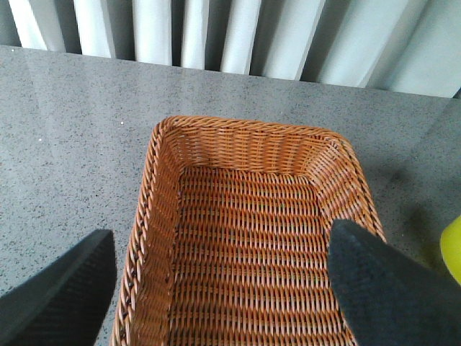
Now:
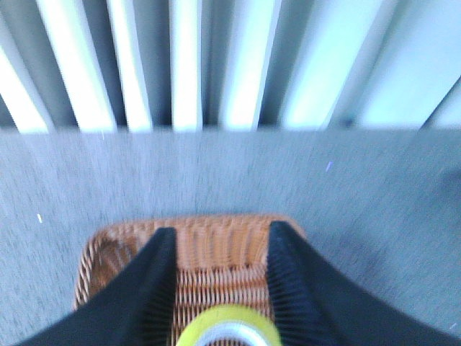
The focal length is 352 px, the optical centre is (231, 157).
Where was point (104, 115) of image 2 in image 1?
[164, 46]
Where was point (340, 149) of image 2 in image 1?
[378, 104]
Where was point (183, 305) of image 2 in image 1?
[235, 194]
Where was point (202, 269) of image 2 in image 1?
[251, 172]
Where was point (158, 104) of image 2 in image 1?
[213, 43]
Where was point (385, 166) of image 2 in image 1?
[420, 121]
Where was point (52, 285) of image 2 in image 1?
[114, 168]
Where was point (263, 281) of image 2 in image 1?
[308, 188]
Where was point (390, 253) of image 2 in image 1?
[426, 186]
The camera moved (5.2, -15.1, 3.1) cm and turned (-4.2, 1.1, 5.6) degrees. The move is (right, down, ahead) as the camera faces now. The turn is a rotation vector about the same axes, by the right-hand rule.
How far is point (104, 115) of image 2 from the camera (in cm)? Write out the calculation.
Same point in image 1: (164, 46)
Lens distortion: small
Without the rotation = (164, 46) rotated by (4.2, -1.1, -5.6) degrees = (143, 24)
Shift in y = 24 - 115 = -91 px
Pixels from centre = 24 - 157 = -133 px
Depth = (focal length * move down - pixels from centre * move ahead) / shift = (352 * (-15.1) - (-133) * 3.1) / (-91) = (-5315.2 - (-412.3)) / (-91) = -4902.9 / (-91) = 53.9 cm
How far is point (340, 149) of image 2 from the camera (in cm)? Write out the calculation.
Same point in image 1: (378, 104)
Lens distortion: small
Without the rotation = (378, 104) rotated by (4.2, -1.1, -5.6) degrees = (365, 64)
Shift in y = 64 - 149 = -85 px
Pixels from centre = 64 - 157 = -93 px
Depth = (focal length * move down - pixels from centre * move ahead) / shift = (352 * (-15.1) - (-93) * 3.1) / (-85) = (-5315.2 - (-288.3)) / (-85) = -5026.9 / (-85) = 59.1 cm
